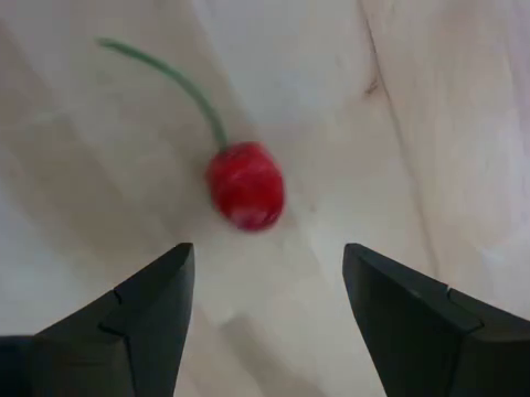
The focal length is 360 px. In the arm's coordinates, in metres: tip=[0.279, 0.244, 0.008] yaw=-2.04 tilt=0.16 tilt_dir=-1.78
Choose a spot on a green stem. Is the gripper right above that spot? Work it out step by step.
Green stem: at (192, 89)
Where the gripper would land: (272, 242)
Offset right in the image ≈ -0.024 m
Offset up in the image ≈ 0.050 m
Image right, in the arm's axes = (cos(yaw), sin(yaw)) = (cos(-2.04), sin(-2.04)) = (-0.452, -0.892)
Image up, in the arm's axes = (-sin(yaw), cos(yaw)) = (0.892, -0.452)
Move = offset right × image right + offset up × image up = -0.024 × (-0.452, -0.892) + 0.050 × (0.892, -0.452) = (0.055, -0.001) m
Target = tip + move = (0.279, 0.244) + (0.055, -0.001) = (0.334, 0.243) m
Length of the move = √(0.055² + (-0.001)²) = 0.055 m
Lined up (within 0.02 m)? 0.055 ≥ 0.02, so no
